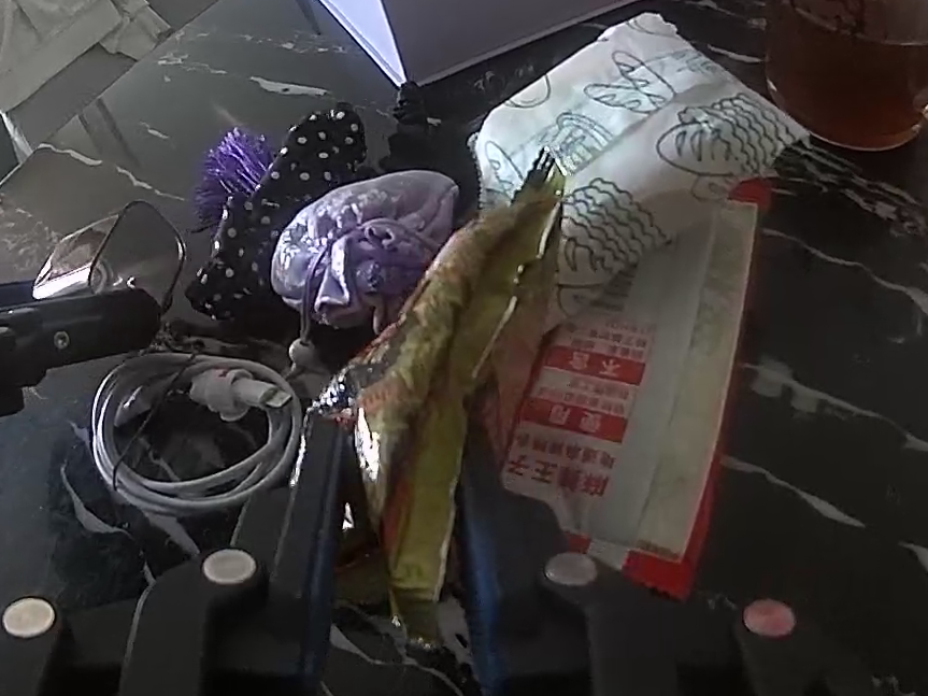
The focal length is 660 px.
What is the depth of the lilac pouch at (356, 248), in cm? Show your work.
Physical size ≈ 5.2 cm
Edge pixels: (304, 316), (416, 170)
Size in the image = √((416 − 304)² + (316 − 170)²) = 184 px
Distance = focal length × physical size ÷ size in the image = 660 × 5.2 ÷ 184 = 18.7 cm
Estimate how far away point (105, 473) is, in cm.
19.2
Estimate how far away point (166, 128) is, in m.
0.351
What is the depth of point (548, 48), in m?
0.299
